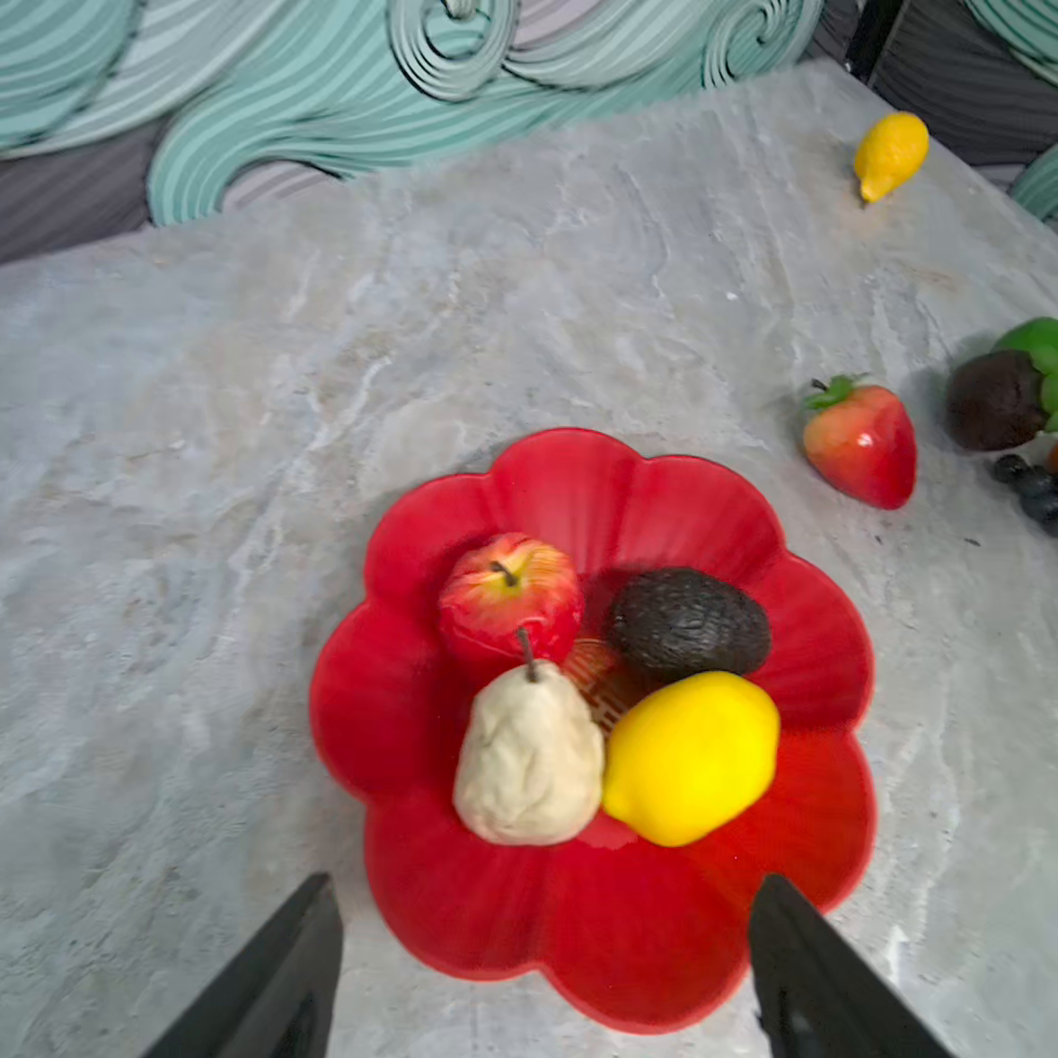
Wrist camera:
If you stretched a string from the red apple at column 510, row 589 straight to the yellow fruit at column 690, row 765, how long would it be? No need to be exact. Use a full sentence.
Going straight from the red apple at column 510, row 589 to the yellow fruit at column 690, row 765 covers 4 inches.
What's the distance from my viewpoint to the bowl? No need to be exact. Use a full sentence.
From the viewpoint of this photo, the bowl is 10 inches away.
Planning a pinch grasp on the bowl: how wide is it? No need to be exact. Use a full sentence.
The true width of the bowl is 10 inches.
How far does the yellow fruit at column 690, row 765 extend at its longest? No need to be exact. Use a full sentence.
The physical length of the yellow fruit at column 690, row 765 comes to roughly 3 inches.
